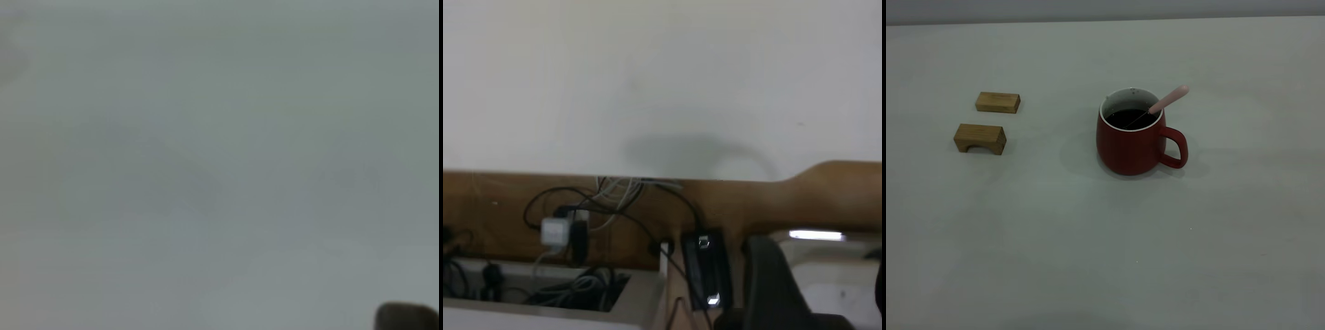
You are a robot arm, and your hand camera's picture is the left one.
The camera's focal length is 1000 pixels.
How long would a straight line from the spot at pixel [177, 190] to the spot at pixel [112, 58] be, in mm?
90
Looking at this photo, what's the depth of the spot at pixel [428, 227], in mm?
515
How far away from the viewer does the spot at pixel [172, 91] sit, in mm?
553
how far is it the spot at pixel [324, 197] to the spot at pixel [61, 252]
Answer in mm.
137
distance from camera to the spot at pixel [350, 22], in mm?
571
